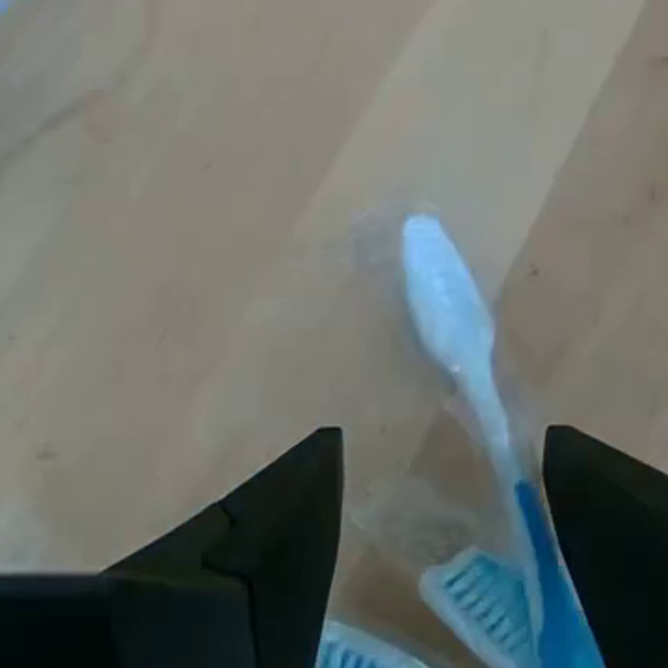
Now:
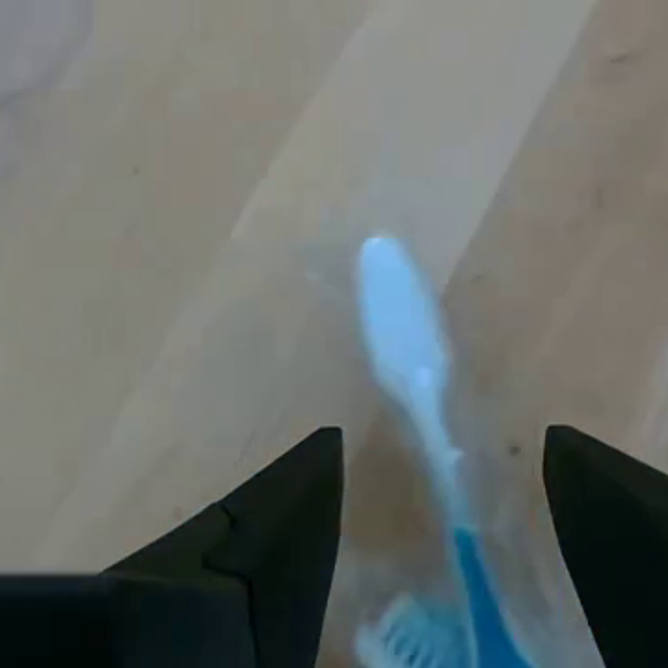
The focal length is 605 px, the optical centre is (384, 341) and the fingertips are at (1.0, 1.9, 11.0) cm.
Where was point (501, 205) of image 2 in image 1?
[556, 202]
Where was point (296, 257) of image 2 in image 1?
[354, 248]
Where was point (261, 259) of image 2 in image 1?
[320, 251]
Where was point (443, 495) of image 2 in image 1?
[501, 460]
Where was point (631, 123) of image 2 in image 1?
out of view
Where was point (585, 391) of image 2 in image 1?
[637, 379]
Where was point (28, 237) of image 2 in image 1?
[104, 233]
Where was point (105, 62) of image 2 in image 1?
[175, 65]
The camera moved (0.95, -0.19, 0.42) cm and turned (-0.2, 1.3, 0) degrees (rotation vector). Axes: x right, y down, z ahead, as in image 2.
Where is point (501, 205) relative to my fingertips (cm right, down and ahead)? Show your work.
Same point in image 1: (556, 202)
Lens distortion: small
Corrected for the turn = (556, 202) rotated by (0.2, -1.3, 0) degrees = (541, 201)
Shift in x = 541 - 501 = 40 px
Pixels from centre = 541 - 384 = 157 px
Depth = (focal length * move right - pixels from centre * move ahead) / shift = (605 * 0.95 - 157 * 0.42) / 40 = (574.75 - 65.94) / 40 = 508.81 / 40 = 12.7 cm
Right of the camera = (x - centre x) * depth / focal length = (501 - 384) * 12.7 / 605 = 2.5 cm
Down from the camera = (y - centre y) * depth / focal length = (205 - 341) * 12.7 / 605 = -2.9 cm
From the fingertips = (right, down, depth) - fingertips = (2.5, -2.9, 12.7) - (1.0, 1.9, 11.0) = (1.5, -4.8, 1.7) cm
Would the fingertips close on that exact spot? no
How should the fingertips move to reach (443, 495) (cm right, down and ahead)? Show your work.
Same point in image 1: (501, 460)
Lens distortion: small
Corrected for the turn = (501, 460) rotated by (0.2, -1.3, 0) degrees = (487, 457)
Shift in x = 487 - 443 = 44 px
Pixels from centre = 487 - 384 = 103 px
Depth = (focal length * move right - pixels from centre * move ahead) / shift = (605 * 0.95 - 103 * 0.42) / 44 = (574.75 - 43.26) / 44 = 531.49 / 44 = 12.1 cm
Right of the camera = (x - centre x) * depth / focal length = (443 - 384) * 12.1 / 605 = 1.2 cm
Down from the camera = (y - centre y) * depth / focal length = (495 - 341) * 12.1 / 605 = 3.1 cm
From the fingertips = (right, down, depth) - fingertips = (1.2, 3.1, 12.1) - (1.0, 1.9, 11.0) = (0.2, 1.2, 1.1) cm
Would the fingertips close on that exact spot? maybe
